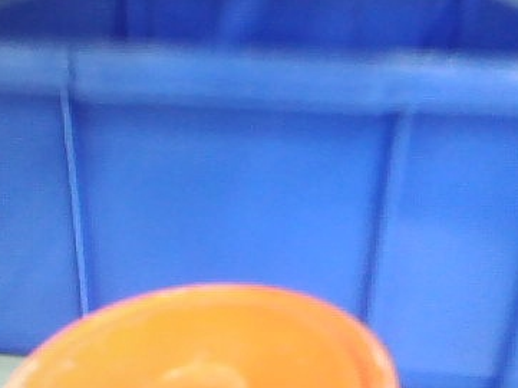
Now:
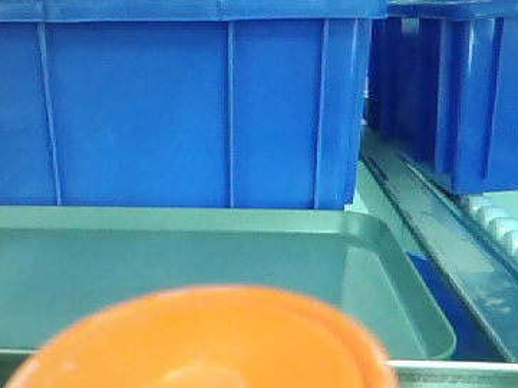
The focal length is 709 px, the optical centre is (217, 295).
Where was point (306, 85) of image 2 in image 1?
out of view
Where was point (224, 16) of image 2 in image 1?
[393, 99]
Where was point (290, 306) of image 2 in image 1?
moved
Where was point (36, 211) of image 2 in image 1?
hidden
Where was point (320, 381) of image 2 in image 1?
moved
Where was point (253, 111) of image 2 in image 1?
[418, 248]
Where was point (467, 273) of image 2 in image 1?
out of view
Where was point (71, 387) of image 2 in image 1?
moved
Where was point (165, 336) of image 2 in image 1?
moved
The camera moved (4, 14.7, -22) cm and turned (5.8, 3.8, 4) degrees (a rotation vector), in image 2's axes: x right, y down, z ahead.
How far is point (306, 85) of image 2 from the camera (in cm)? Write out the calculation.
Same point in image 1: out of view, so can't triangulate
Estimated depth ≈ 53.3 cm
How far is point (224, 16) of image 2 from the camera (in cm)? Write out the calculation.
Same point in image 1: (393, 99)
Lens distortion: small
With the camera's turn undone = (393, 99) rotated by (-5.8, -3.8, -4) degrees = (329, 167)
Shift in y = 167 - 16 = 151 px
Pixels from centre = 167 - 295 = -128 px
Depth = (focal length × move down - pixels from centre × move ahead) / shift = (709 × 14.7 - (-128) × (-22)) / 151 = (10422.3 - 2816) / 151 = 7606.3 / 151 = 50.4 cm
